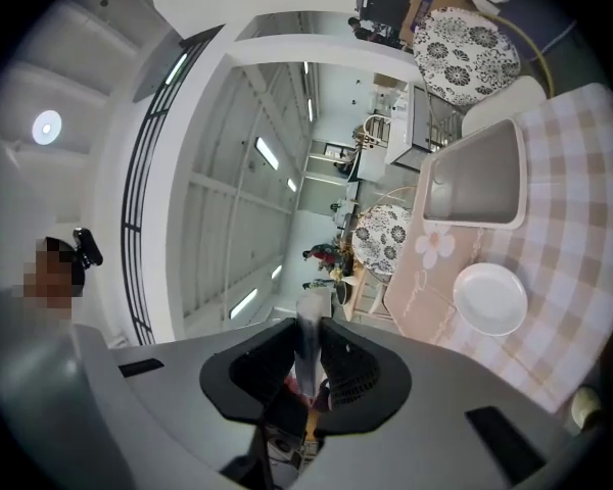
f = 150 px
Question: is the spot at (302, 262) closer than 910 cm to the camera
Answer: yes

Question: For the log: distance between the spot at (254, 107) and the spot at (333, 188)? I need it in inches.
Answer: The straight-line distance between the spot at (254, 107) and the spot at (333, 188) is 129.0 in.

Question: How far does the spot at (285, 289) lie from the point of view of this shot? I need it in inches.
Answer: The camera is separated from the spot at (285, 289) by 192.9 in.

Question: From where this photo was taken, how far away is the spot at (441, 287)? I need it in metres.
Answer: The spot at (441, 287) is at a depth of 0.305 m.

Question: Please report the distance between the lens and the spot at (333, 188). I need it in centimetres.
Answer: The spot at (333, 188) lies at roughly 476.8 cm from the camera.

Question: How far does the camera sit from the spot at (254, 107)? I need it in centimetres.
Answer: From the lens, the spot at (254, 107) is about 205.8 cm away.

